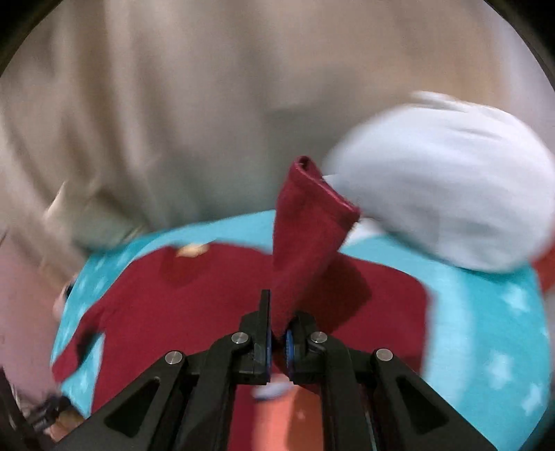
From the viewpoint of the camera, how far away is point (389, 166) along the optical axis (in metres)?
0.22

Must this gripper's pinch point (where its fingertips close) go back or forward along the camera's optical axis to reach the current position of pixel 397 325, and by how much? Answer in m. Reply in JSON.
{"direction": "forward", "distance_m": 0.059}

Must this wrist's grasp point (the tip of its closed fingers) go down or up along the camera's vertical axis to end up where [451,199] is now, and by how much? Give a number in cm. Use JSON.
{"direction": "up", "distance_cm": 7.7}

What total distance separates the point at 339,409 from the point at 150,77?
440 millimetres

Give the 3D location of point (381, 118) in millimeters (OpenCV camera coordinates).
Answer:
(167, -188, 265)

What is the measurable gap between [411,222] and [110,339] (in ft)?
1.73

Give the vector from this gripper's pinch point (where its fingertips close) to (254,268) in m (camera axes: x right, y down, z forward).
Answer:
(-0.029, 0.007, 0.174)

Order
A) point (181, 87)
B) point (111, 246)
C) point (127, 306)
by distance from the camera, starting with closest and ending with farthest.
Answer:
point (181, 87) < point (127, 306) < point (111, 246)

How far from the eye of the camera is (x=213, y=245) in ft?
1.21

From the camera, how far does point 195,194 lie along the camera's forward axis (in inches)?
17.65

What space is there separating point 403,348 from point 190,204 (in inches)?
19.22

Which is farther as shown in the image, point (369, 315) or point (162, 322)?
point (162, 322)

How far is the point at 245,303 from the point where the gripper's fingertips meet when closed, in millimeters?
153

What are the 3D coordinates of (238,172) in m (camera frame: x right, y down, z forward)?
(-0.070, -0.128, 0.397)

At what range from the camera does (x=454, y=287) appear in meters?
0.18

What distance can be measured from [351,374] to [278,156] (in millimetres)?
367

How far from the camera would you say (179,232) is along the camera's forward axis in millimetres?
446

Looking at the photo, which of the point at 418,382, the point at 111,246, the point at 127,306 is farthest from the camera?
the point at 111,246

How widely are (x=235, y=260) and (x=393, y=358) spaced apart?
28.7 cm

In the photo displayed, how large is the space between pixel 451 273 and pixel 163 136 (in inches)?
20.24

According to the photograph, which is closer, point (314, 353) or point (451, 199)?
point (314, 353)

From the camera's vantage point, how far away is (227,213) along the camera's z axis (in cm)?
48.5

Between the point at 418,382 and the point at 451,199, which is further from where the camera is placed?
the point at 451,199

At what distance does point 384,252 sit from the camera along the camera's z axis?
260 mm

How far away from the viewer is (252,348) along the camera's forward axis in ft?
0.26

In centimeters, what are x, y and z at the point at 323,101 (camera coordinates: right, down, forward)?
(7.7, -21.4, 27.8)

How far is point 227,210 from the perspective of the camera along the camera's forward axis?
18.84 inches
